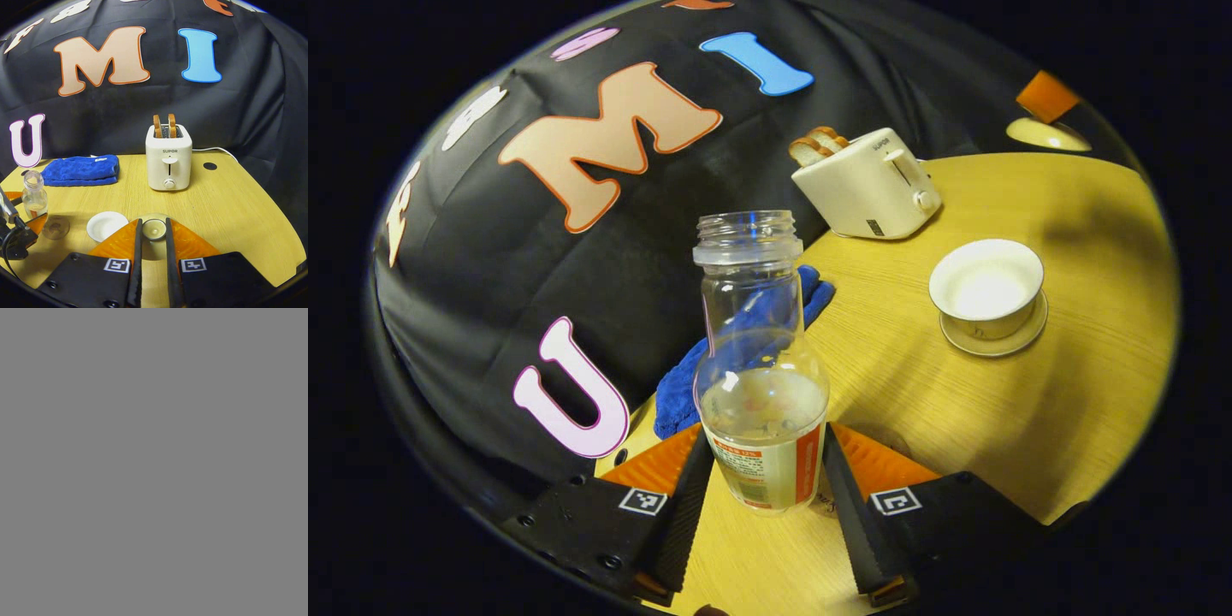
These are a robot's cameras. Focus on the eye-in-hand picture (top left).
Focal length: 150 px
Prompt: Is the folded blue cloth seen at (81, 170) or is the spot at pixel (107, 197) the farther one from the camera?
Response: folded blue cloth seen at (81, 170)

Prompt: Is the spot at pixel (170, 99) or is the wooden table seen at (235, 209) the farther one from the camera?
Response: spot at pixel (170, 99)

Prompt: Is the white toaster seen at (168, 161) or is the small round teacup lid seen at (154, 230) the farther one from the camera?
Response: white toaster

